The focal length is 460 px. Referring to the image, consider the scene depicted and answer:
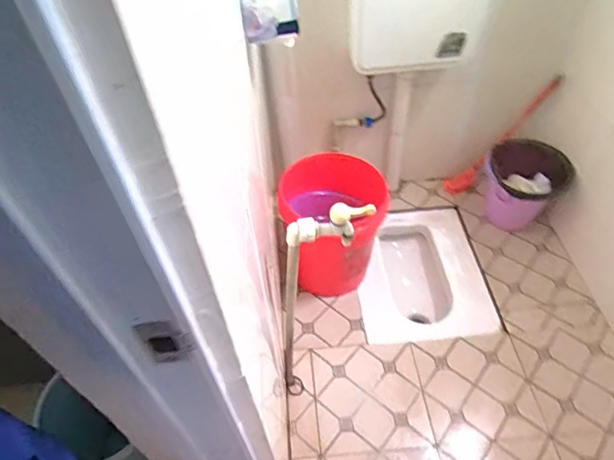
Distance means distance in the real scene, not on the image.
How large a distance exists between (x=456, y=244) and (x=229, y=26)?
1.17 m

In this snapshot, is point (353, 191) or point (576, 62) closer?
point (353, 191)

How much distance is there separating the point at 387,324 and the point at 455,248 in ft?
1.24

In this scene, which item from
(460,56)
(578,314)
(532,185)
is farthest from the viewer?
(532,185)

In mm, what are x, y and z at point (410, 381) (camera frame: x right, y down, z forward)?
(288, 425, 1291)

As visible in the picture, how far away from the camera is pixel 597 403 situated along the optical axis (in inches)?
47.99

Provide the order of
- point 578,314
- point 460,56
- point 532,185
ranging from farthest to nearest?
point 532,185
point 578,314
point 460,56

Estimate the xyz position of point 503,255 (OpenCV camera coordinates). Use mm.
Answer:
(661, 85, 1546)

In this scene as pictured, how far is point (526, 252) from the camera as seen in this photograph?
1.53 meters

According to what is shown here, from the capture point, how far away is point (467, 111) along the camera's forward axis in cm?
151.1

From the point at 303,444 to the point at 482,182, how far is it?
1063mm

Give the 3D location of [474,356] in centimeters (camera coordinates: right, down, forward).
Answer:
(48.2, 36.5, 133.0)

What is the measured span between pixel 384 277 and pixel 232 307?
81.6cm

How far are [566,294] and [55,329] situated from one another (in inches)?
55.87

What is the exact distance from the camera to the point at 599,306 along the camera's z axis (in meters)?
1.37

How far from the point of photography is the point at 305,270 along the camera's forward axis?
50.47 inches

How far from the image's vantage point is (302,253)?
123.5 cm

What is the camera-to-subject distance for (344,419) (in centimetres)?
124.2

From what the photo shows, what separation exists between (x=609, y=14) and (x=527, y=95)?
0.31 metres

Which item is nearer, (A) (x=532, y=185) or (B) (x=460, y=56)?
(B) (x=460, y=56)

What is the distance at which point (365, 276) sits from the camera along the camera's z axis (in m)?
1.52

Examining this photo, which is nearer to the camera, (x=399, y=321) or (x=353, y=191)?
(x=353, y=191)

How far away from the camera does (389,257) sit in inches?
64.21
